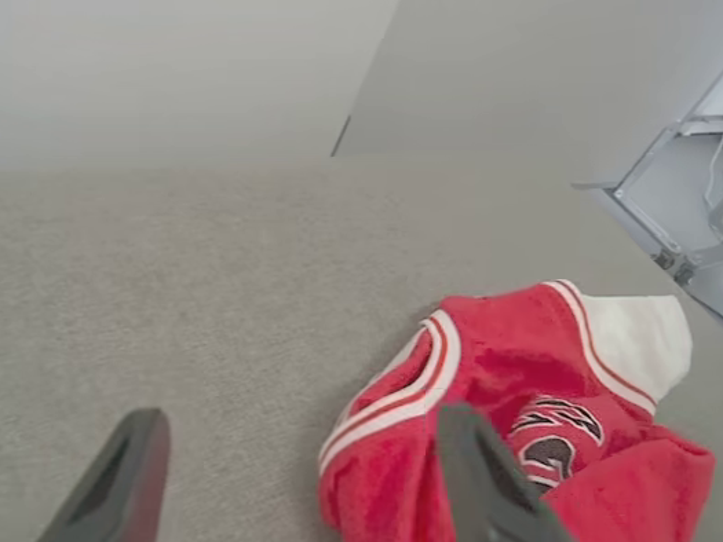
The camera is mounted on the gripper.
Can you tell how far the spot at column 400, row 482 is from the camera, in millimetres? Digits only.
283
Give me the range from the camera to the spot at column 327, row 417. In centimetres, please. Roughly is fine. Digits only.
34
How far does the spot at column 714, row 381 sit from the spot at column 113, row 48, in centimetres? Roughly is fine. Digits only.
57
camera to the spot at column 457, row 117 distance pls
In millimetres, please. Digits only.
1064
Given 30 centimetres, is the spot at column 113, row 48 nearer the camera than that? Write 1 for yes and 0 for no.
0
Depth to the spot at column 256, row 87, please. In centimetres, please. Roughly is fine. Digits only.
69
